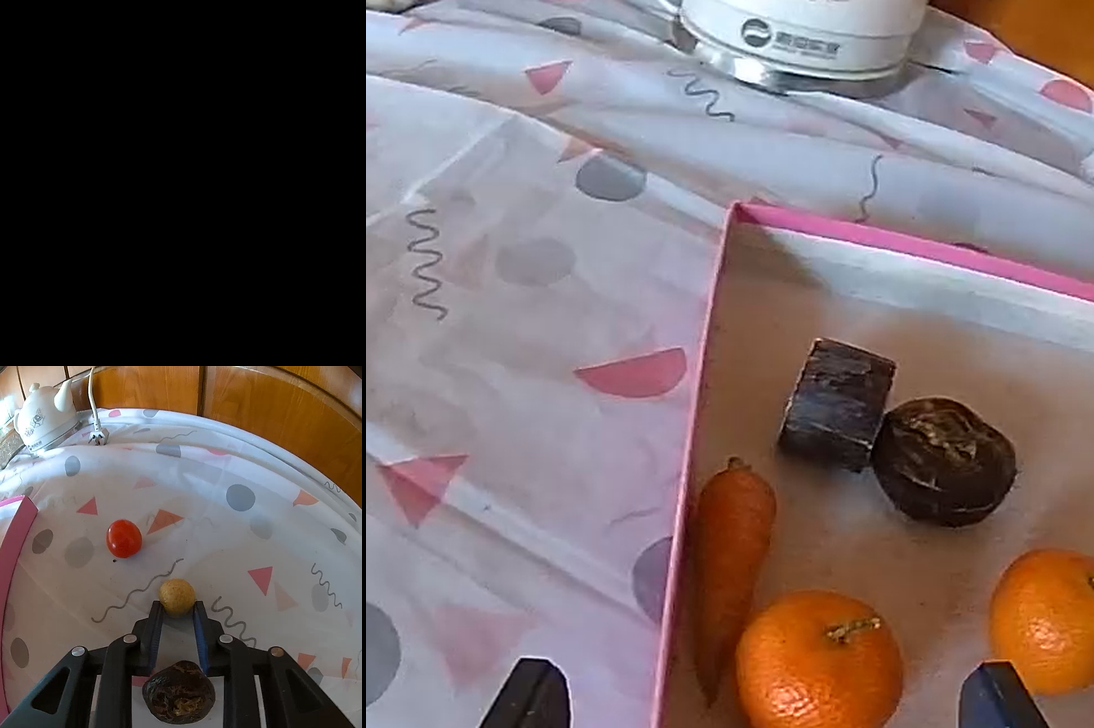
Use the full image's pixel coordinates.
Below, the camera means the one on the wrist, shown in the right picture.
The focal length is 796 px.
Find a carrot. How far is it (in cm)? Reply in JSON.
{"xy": [730, 561], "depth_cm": 20.1}
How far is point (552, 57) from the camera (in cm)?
39.1
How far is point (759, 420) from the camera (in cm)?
25.4
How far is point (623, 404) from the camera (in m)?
0.250
